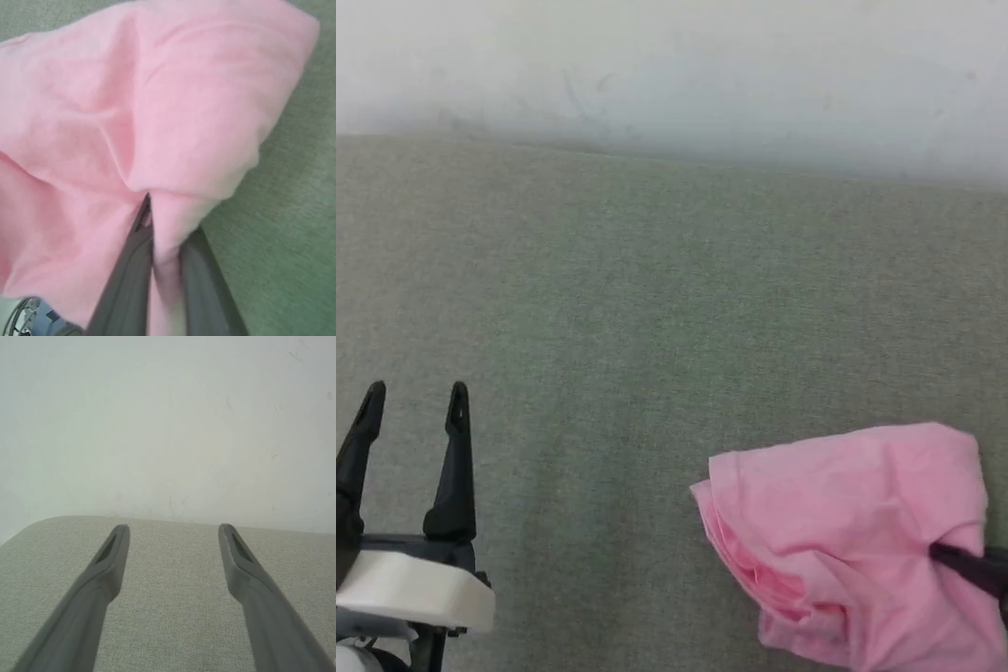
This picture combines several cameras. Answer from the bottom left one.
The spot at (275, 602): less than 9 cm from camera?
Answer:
Yes
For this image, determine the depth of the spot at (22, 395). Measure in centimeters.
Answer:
Roughly 53.8 cm.
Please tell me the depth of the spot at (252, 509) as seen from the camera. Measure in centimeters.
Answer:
Around 58.5 cm.
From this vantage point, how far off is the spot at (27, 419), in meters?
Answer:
0.564 m.
